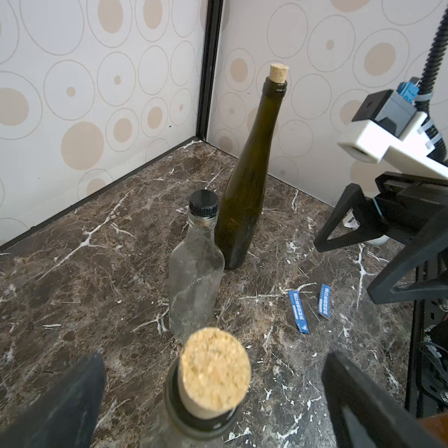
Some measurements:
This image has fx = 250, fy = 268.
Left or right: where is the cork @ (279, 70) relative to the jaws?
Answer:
Right
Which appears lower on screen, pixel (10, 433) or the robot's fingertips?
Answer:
Pixel (10, 433)
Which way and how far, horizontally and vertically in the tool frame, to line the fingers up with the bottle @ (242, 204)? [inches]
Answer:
1.9 in right / 2.8 in down
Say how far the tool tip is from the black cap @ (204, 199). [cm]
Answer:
15.6 cm
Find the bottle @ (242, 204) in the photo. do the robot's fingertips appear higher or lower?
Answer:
Lower
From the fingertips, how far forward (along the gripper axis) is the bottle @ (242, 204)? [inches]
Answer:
12.3 in
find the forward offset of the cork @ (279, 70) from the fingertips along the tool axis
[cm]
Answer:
27.4 cm
